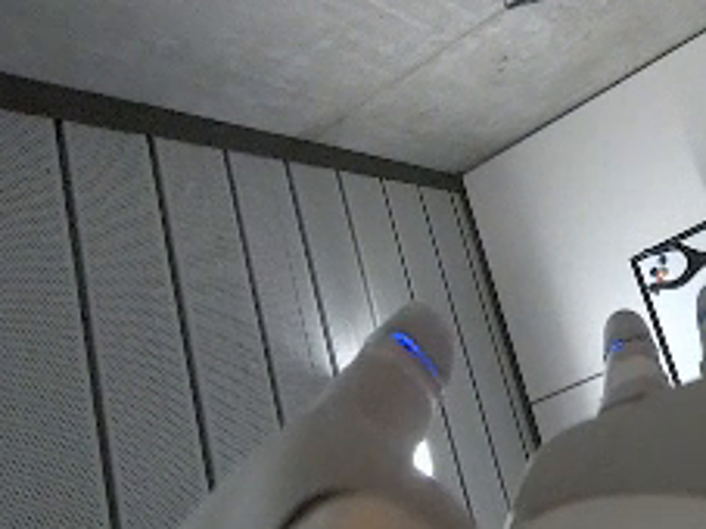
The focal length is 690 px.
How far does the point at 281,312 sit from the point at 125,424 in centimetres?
45.0

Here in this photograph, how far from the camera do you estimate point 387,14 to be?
171.8cm

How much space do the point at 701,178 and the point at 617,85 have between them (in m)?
0.46

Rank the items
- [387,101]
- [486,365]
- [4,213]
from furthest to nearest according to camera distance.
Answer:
[486,365] → [387,101] → [4,213]

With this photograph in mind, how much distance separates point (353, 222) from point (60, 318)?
0.84 metres

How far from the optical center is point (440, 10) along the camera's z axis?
5.719 ft

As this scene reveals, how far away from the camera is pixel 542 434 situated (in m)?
2.48

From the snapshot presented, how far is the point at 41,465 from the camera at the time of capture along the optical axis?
1509 millimetres

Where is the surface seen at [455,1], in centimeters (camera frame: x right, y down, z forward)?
(25.3, -61.1, 171.7)

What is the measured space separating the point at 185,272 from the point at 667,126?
1.54m

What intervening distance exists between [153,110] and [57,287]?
1.578ft

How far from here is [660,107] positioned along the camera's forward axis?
221.8 cm

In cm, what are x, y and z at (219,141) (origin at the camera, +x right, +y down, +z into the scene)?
(-31.8, -30.5, 201.4)

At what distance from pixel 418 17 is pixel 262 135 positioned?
1.931 feet

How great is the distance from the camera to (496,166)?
104.80 inches

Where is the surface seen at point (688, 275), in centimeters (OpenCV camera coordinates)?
(99.9, 4.4, 191.8)

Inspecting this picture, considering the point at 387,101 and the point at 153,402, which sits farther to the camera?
the point at 387,101

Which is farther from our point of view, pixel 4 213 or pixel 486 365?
pixel 486 365

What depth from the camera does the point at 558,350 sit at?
245.5cm

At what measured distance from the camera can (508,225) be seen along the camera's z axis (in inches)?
103.02

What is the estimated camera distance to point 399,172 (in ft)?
8.15

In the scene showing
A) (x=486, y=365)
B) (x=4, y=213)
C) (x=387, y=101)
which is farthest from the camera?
(x=486, y=365)
